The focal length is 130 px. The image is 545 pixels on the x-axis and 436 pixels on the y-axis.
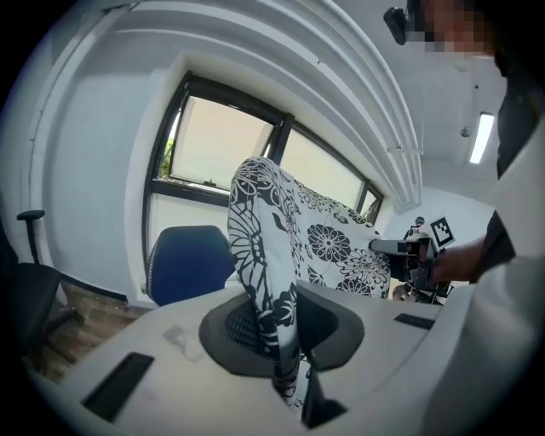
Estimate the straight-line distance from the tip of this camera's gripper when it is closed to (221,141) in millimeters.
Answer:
1246

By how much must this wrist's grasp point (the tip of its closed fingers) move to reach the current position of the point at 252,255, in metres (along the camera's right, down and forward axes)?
(-0.022, -0.028, -0.028)

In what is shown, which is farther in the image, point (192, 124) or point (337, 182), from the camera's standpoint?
point (337, 182)

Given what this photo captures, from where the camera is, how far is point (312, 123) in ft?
3.353

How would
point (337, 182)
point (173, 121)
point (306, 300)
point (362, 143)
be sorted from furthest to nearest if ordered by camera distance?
point (337, 182)
point (362, 143)
point (173, 121)
point (306, 300)

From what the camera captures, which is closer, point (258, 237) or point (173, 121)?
point (258, 237)

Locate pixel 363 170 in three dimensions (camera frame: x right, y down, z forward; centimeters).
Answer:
(127.2, -67.1, 156.8)

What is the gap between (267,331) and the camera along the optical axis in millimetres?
75

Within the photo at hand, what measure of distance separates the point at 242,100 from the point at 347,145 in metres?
1.100

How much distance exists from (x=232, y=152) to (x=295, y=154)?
61.1 cm

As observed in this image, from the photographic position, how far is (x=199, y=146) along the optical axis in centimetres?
95.1

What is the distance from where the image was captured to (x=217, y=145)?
100.2cm

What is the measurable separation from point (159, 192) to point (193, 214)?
314 millimetres

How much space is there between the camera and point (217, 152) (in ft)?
3.384

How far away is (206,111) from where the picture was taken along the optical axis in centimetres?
82.8

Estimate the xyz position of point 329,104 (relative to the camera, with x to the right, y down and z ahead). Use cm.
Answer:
(46.0, -95.3, 82.3)

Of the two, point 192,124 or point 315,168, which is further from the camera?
point 315,168

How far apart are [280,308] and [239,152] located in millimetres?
1269

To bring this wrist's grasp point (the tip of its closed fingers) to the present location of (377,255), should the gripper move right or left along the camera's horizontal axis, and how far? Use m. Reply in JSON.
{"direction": "right", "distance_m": 0.224}

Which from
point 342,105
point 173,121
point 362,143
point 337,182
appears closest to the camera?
point 173,121

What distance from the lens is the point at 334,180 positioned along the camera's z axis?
5.078 ft

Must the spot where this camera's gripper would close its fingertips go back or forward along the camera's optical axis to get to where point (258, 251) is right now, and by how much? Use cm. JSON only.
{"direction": "back", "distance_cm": 2.7}

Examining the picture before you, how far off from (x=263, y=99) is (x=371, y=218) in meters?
2.655

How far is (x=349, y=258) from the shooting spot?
0.202 meters

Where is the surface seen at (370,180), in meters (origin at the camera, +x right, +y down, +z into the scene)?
(1.560, -0.597, 1.773)

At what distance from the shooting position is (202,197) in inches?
36.28

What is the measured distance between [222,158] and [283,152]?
566 mm
